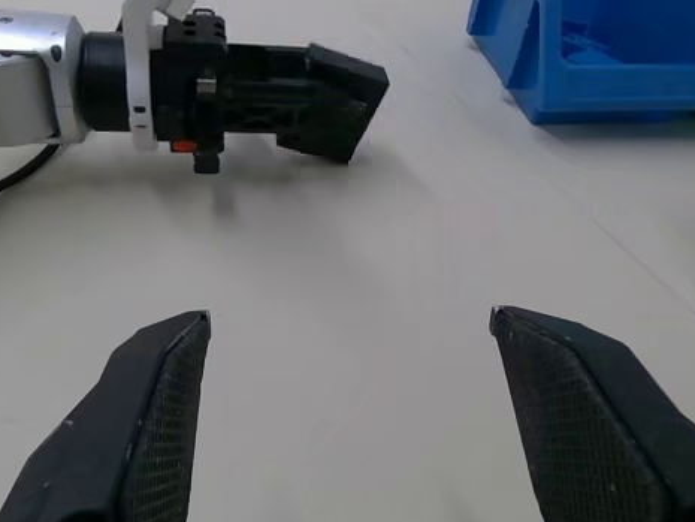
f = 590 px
Q: The spot at x=496, y=287 and the spot at x=323, y=450: which one is nearer to the camera?
A: spot at x=323, y=450
Q: Give the depth of the spot at x=437, y=160 relative to the camera. (in m) Digits only.
A: 0.349
Q: Give the depth of the spot at x=68, y=474 relative to the camera. (in m) Digits only.
A: 0.058
Q: Quick one: depth of the spot at x=32, y=94 (m)? Digits only.
A: 0.264
Q: The spot at x=217, y=36 — depth (m)? Digits only.
A: 0.272
Q: Range to the spot at x=328, y=217 (m)? Digits only.
A: 0.303
